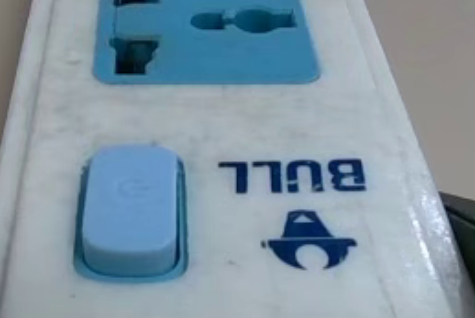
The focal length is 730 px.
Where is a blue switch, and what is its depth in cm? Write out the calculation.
Position in the image: (131, 203)
Opposite edges: (81, 212), (180, 212)
Size in the image = 180 - 81 = 99 px
True size ≈ 1.1 cm
Depth = focal length * true size / size in the image = 730 * 1.1 / 99 = 8.1 cm
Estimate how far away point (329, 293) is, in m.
0.078
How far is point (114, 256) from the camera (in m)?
0.078
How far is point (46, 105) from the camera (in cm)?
10.0
